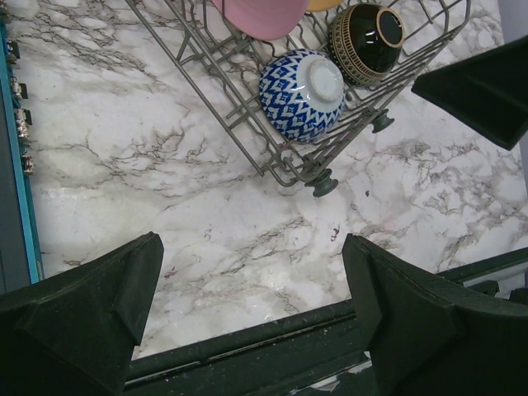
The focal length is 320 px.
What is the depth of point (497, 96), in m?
0.198
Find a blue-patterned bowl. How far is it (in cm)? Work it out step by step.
Location: (301, 86)
Edges: (281, 57), (326, 131)
Span in the image = sqrt((326 - 281)**2 + (131 - 57)**2) = 87 px
Physical span ~ 10.1 cm
Distance = focal length * physical span / span in the image = 320 * 10.1 / 87 = 37.1 cm
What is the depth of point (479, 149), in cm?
61.1
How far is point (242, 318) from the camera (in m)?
0.365
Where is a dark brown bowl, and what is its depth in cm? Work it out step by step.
Location: (365, 33)
Edges: (328, 44), (402, 44)
Span in the image = 402 - 328 = 74 px
Physical span ~ 9.6 cm
Distance = focal length * physical span / span in the image = 320 * 9.6 / 74 = 41.5 cm
